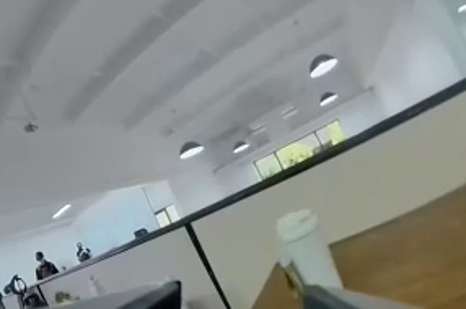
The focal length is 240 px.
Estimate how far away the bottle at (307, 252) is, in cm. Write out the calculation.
Physical size ≈ 9.3 cm
Endpoints: (281, 262), (327, 245)
Apparent size = √((327 - 281)² + (262 - 245)²) = 49 px
Distance from the camera = focal length × physical size / apparent size = 240 × 9.3 / 49 = 45.6 cm
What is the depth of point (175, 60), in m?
4.04
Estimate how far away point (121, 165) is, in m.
5.19
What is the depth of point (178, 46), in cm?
374.4
